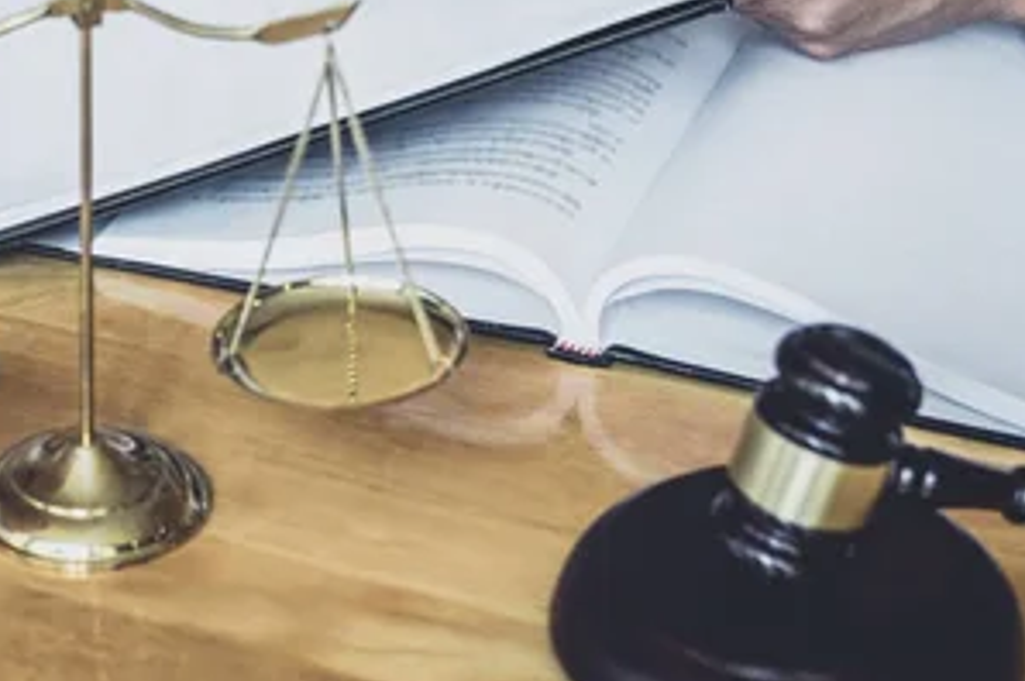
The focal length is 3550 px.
Operator: Range to pixel (954, 256)?
Robot: 48.2 inches
Operator: Pixel (101, 651) or pixel (56, 283): which one is farther away from the camera?
Robot: pixel (56, 283)
Operator: Estimate the distance that separates pixel (101, 651) and the scale pan at pixel (342, 342).
Robot: 5.6 inches
